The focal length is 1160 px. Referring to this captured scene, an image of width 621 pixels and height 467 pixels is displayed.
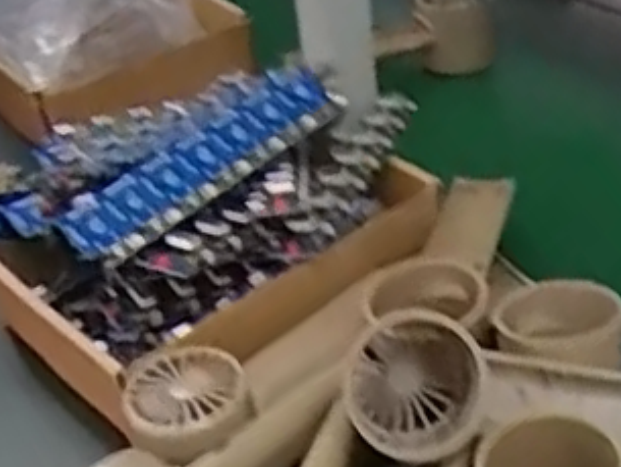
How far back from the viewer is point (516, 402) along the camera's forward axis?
48.3 centimetres

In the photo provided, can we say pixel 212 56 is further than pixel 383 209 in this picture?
Yes

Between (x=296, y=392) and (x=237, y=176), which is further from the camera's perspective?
(x=237, y=176)

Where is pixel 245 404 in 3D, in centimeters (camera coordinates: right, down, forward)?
(-2.8, 7.3, 50.3)

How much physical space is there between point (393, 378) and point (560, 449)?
9.0 centimetres

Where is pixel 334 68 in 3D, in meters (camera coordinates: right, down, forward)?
(0.014, -0.093, 0.651)

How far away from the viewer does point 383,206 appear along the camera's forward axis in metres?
0.61

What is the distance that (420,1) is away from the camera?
0.84m

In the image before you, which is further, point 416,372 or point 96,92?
point 96,92

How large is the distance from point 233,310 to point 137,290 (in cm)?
5.3

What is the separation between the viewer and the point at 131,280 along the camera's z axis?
1.907 feet

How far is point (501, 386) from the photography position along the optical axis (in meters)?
0.48

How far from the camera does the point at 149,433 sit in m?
0.50

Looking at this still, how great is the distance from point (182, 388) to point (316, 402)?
2.31 inches

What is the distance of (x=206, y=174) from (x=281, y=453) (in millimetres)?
150

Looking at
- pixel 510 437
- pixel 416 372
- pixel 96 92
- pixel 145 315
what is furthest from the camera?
pixel 96 92

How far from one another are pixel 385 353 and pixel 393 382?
13mm

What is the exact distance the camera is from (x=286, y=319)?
1.915 feet

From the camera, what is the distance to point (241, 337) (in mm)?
575

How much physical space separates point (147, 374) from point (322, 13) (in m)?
0.24

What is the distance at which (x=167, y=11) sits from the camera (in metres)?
0.88

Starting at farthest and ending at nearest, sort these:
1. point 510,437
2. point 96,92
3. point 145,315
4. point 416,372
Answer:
point 96,92 > point 145,315 > point 416,372 > point 510,437

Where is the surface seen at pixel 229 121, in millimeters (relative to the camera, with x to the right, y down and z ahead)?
(-41, -57, 587)
